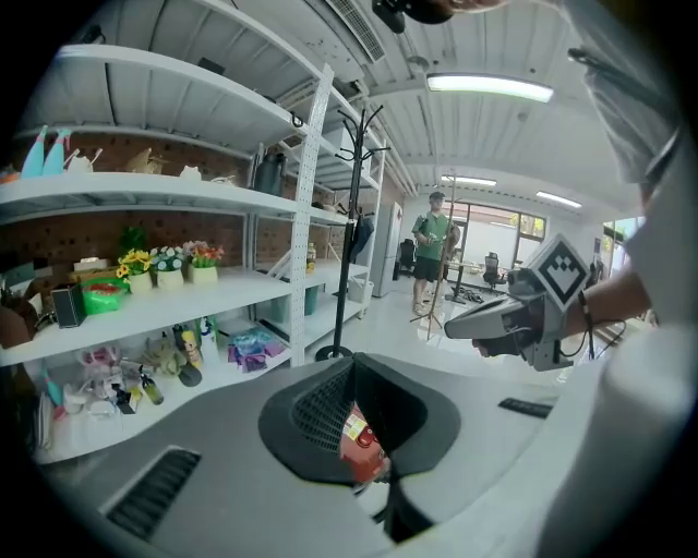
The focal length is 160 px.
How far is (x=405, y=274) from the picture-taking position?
505.2cm

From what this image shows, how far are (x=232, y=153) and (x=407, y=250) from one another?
4.850 meters

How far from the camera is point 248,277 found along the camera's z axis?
87.2 cm

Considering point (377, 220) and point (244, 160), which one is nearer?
point (244, 160)

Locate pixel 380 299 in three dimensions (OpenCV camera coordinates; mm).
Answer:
(449, 341, 2608)

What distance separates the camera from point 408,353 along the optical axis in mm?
1324

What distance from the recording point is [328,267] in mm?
1482

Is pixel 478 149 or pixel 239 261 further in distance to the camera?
pixel 478 149

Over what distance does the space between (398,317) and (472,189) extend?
16.167 ft

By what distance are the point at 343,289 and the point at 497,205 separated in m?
5.876

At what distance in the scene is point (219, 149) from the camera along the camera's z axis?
73.1 cm

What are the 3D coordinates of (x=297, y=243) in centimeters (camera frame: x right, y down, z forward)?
(-28.7, -18.1, 82.4)

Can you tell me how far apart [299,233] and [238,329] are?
32.39 inches

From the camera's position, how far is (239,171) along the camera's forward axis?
94.3cm

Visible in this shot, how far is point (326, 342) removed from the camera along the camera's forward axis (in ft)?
4.446

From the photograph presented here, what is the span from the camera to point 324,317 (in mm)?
1422

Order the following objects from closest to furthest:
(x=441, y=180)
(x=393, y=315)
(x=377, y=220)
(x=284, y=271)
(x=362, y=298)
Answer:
(x=284, y=271)
(x=362, y=298)
(x=393, y=315)
(x=377, y=220)
(x=441, y=180)

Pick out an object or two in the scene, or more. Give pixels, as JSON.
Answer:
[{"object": "red vacuum", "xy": [361, 443]}]
